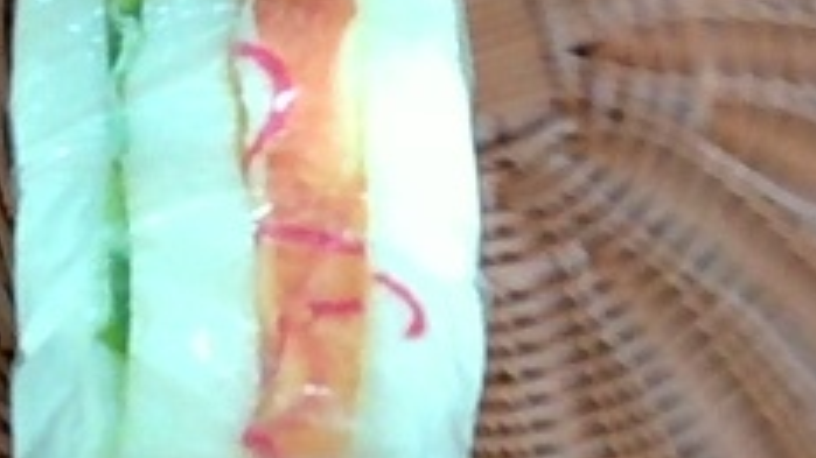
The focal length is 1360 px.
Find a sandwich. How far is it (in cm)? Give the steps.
Pixel: (243, 256)
Opposite edges: (15, 295), (481, 295)
Span in pixels = 481 - 15 = 466 px
Real span ≈ 4.6 cm
Distance from the camera = focal length × real span / span in pixels = 1360 × 4.6 / 466 = 13.4 cm
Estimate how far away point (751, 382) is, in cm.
24.2
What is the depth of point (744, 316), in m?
0.241
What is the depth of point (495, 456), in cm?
24.8
